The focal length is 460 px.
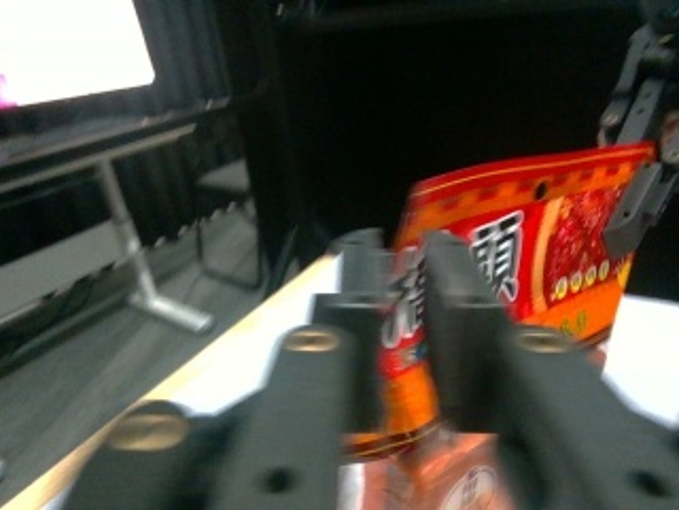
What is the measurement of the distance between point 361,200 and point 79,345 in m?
1.26

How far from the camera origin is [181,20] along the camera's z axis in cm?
232.5

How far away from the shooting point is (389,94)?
3.754 ft

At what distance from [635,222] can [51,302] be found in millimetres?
2376

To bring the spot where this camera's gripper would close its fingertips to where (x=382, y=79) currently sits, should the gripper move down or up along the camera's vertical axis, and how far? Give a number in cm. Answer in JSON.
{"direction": "up", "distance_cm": 44.3}

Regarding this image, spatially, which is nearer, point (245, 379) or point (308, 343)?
point (308, 343)

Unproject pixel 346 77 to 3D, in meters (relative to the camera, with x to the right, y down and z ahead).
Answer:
(0.021, -0.473, 1.229)

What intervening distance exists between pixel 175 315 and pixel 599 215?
1.84 m

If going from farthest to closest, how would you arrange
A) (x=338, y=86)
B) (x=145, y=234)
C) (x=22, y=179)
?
(x=145, y=234) → (x=338, y=86) → (x=22, y=179)

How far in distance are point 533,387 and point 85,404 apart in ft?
5.68

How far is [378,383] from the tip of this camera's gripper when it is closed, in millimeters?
37

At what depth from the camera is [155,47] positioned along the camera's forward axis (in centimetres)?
225.4

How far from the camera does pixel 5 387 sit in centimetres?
162.2

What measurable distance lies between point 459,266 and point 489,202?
7.4 cm

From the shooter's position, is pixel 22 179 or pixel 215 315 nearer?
pixel 22 179

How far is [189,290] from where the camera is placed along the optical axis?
6.852 feet

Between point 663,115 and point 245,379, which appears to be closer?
point 663,115

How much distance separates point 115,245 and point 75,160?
809 mm

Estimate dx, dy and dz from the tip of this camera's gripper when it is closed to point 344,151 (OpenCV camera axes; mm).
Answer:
(3, -305, 1222)

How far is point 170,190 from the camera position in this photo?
98.89 inches

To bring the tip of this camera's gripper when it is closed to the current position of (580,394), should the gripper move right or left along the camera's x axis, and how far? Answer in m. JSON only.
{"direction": "right", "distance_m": 0.017}

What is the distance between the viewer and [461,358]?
0.08 meters

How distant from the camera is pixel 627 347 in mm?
505

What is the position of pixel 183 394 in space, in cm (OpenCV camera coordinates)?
(-17.7, 15.8, 53.0)

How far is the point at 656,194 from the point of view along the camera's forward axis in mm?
200

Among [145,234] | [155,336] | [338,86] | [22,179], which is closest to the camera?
[22,179]

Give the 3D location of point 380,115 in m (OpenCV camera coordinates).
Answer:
(0.108, -0.360, 1.190)
